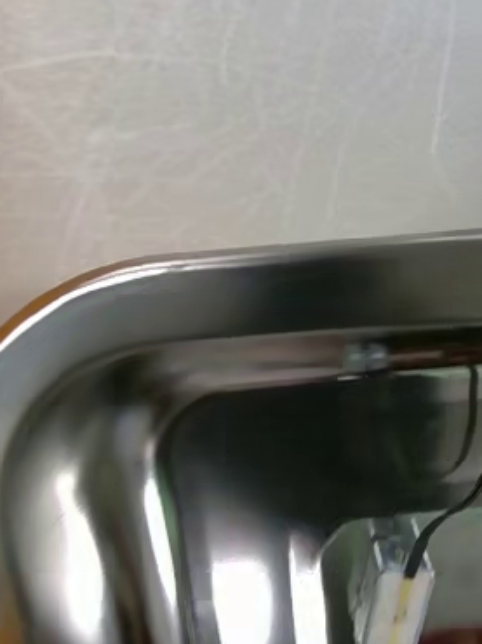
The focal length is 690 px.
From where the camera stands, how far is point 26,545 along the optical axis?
0.349 ft

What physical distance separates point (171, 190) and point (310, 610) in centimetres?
8.8

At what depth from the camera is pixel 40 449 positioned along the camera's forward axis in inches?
4.15

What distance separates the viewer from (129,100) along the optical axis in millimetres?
118

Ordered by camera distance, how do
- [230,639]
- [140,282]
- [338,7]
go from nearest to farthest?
[140,282] → [338,7] → [230,639]

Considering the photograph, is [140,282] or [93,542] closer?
[140,282]

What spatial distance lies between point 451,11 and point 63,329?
0.079m

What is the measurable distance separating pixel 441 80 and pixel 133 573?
10.5 centimetres

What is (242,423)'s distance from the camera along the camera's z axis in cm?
12.8

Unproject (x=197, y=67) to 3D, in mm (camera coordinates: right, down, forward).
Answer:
(-7, -41, 116)

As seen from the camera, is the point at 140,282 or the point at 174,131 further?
the point at 174,131

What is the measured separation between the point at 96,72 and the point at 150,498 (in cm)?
7.6

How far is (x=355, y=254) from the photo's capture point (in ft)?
0.295

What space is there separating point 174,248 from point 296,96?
0.033m

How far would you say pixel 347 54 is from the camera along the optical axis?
0.114m

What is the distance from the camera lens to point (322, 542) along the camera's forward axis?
0.134 metres

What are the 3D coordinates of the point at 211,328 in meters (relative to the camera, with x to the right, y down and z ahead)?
(-0.004, 0.001, 0.093)

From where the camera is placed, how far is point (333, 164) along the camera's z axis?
0.118 m

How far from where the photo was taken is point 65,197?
0.122 m

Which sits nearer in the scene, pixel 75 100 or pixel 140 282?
pixel 140 282

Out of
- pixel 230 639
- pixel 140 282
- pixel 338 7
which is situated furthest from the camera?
pixel 230 639

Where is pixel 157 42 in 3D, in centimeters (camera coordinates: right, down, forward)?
(-1.3, -4.5, 11.5)

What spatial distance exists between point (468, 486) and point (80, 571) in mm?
75
